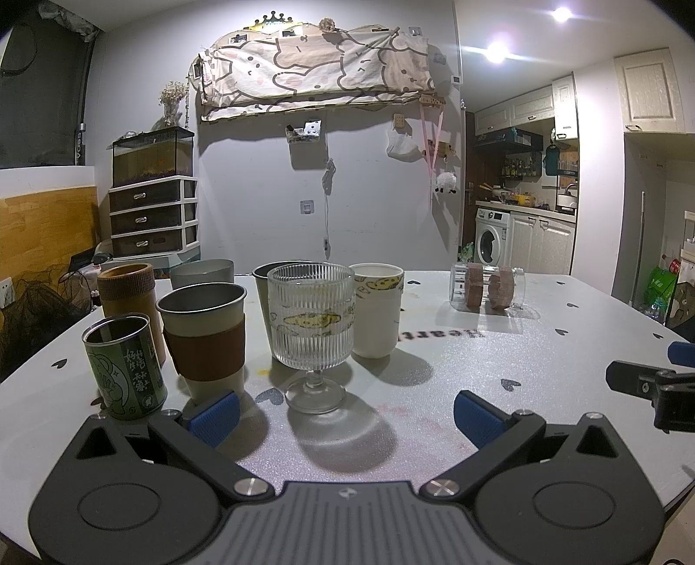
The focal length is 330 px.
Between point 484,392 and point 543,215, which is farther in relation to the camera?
point 543,215

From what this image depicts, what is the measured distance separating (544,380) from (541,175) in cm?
305.8

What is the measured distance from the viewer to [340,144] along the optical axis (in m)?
1.14

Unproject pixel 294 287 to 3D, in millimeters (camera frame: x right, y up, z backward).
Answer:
(-38, 21, -230)

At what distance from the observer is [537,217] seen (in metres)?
2.09

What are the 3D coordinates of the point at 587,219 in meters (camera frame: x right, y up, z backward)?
(1.497, 0.608, -1.548)

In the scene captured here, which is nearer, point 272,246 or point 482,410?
point 482,410

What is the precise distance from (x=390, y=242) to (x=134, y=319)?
1137mm

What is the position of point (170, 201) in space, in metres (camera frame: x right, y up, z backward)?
(-0.618, 0.405, -0.964)

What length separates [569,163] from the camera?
174.6 centimetres

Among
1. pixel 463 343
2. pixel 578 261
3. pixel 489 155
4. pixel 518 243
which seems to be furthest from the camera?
pixel 489 155

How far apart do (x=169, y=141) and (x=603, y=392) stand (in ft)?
4.36

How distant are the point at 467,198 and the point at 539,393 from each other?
11.004ft

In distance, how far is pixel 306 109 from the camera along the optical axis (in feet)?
3.43

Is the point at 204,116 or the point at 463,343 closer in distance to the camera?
the point at 463,343

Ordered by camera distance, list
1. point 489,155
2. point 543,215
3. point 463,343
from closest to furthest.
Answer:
point 463,343
point 543,215
point 489,155

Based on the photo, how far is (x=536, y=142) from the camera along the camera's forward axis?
2.35 m

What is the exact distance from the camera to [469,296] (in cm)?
50.8

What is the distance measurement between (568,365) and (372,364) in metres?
0.25

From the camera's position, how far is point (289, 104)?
1.02 m

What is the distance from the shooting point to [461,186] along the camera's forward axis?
1233 millimetres

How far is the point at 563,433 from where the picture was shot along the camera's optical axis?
0.08 m

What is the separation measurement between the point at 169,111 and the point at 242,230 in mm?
601
